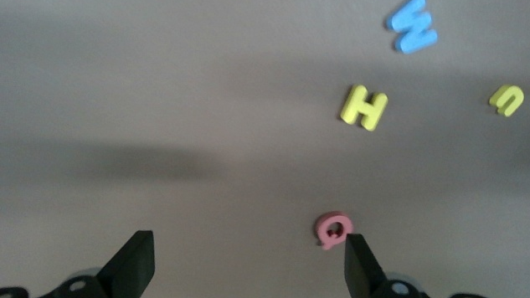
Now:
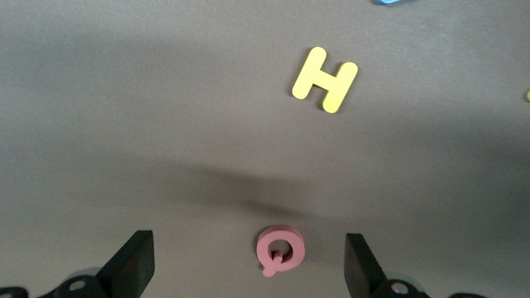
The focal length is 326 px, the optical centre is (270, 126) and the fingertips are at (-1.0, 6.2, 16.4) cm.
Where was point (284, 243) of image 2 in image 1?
[337, 223]
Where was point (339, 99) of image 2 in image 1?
[375, 120]
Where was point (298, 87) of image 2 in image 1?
[345, 113]
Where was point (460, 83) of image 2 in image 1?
[453, 102]
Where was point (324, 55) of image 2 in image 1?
[364, 91]
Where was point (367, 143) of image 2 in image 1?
[396, 151]
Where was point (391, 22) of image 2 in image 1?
[407, 65]
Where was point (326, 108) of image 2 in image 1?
[367, 127]
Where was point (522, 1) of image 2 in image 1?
[487, 45]
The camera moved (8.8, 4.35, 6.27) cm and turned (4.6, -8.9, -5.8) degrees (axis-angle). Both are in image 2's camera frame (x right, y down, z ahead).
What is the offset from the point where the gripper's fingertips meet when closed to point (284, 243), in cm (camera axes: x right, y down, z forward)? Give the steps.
Same point in image 1: (337, 223)
Lens distortion: small
With the camera's turn undone = (337, 223) rotated by (-4.6, 8.9, 5.8) degrees = (382, 267)
Shift in x = 382 - 284 = 98 px
Pixels from centre = 382 - 270 = 112 px
Depth = (focal length * move right - pixels from centre * move ahead) / shift = (326 * 8.8 - 112 * 6.27) / 98 = (2868.8 - 702.24) / 98 = 2166.56 / 98 = 22.1 cm
Right of the camera = (x - centre x) * depth / focal length = (284 - 270) * 22.1 / 326 = 0.9 cm
Down from the camera = (y - centre y) * depth / focal length = (243 - 126) * 22.1 / 326 = 7.9 cm
From the fingertips = (right, down, depth) - fingertips = (0.9, 7.9, 22.1) - (-1.0, 6.2, 16.4) = (1.9, 1.7, 5.7) cm
Would the fingertips close on that exact spot? no
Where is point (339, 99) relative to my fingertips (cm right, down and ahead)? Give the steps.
Same point in image 1: (375, 120)
Lens distortion: small
With the camera's turn undone = (375, 120) rotated by (-4.6, 8.9, 5.8) degrees = (433, 161)
Shift in x = 433 - 339 = 94 px
Pixels from centre = 433 - 270 = 163 px
Depth = (focal length * move right - pixels from centre * move ahead) / shift = (326 * 8.8 - 163 * 6.27) / 94 = (2868.8 - 1022.01) / 94 = 1846.79 / 94 = 19.6 cm
Right of the camera = (x - centre x) * depth / focal length = (339 - 270) * 19.6 / 326 = 4.1 cm
Down from the camera = (y - centre y) * depth / focal length = (99 - 126) * 19.6 / 326 = -1.6 cm
From the fingertips = (right, down, depth) - fingertips = (4.1, -1.6, 19.6) - (-1.0, 6.2, 16.4) = (5.1, -7.8, 3.2) cm
Would the fingertips close on that exact spot? no
